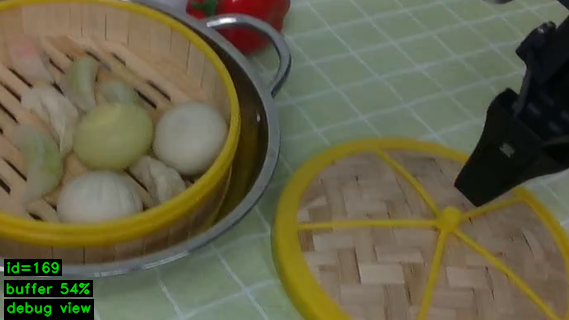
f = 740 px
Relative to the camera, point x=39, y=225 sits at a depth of 39.0cm.
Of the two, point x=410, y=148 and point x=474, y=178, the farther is point x=410, y=148.
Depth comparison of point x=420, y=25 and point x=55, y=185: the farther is point x=420, y=25.
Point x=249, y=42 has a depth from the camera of 64.4cm.
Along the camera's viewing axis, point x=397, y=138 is 63.4cm out.
